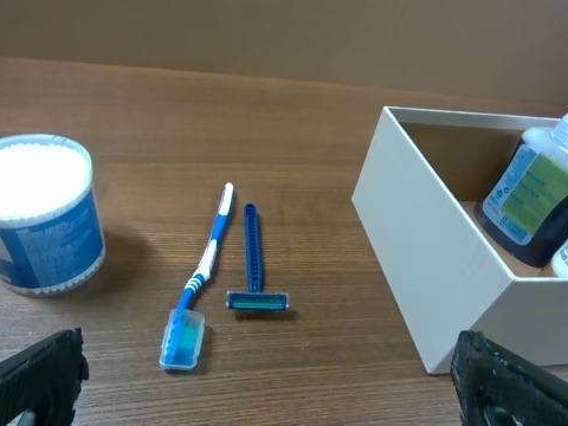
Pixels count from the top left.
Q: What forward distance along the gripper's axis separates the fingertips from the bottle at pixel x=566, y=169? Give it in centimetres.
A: Still 21.3 centimetres.
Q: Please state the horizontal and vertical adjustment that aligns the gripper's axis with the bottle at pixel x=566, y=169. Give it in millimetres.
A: Move 232 millimetres right and 28 millimetres down.
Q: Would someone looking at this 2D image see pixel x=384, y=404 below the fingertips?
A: Yes.
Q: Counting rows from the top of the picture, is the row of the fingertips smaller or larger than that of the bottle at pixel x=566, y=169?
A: The row number is larger for the fingertips.
